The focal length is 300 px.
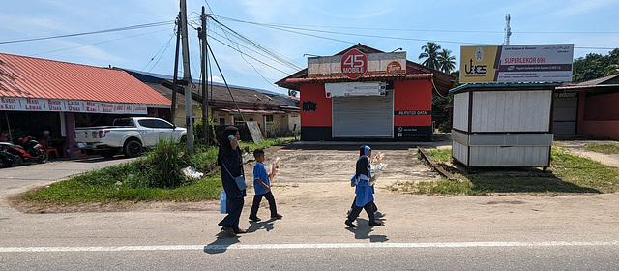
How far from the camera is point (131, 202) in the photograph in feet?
20.5

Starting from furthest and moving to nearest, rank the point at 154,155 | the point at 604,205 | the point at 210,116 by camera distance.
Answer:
the point at 210,116
the point at 154,155
the point at 604,205

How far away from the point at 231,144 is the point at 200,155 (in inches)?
255

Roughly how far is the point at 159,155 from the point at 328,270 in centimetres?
682

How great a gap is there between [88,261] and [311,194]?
4231 mm

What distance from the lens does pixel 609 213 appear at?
199 inches

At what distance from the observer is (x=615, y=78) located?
18266 mm

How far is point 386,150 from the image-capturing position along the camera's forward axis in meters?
13.6

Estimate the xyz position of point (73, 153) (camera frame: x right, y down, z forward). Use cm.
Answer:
(-1050, 79, 1351)

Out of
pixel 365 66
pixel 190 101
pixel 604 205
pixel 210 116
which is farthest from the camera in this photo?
pixel 210 116

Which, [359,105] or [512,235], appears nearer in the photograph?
[512,235]

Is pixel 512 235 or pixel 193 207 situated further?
pixel 193 207

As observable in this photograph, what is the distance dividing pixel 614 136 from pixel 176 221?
22065mm

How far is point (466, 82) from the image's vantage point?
798cm

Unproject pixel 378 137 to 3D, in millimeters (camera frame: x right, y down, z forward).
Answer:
(4006, 140, 17625)

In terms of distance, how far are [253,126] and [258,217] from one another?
12.8 meters

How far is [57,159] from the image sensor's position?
1263cm

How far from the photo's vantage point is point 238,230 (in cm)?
438

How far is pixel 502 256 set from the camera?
3469 mm

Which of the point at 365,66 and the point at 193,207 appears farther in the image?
the point at 365,66

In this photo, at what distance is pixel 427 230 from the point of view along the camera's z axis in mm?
4367

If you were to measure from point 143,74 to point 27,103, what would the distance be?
1464 cm

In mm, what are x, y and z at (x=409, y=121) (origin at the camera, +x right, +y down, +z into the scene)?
(5548, -777, 16859)
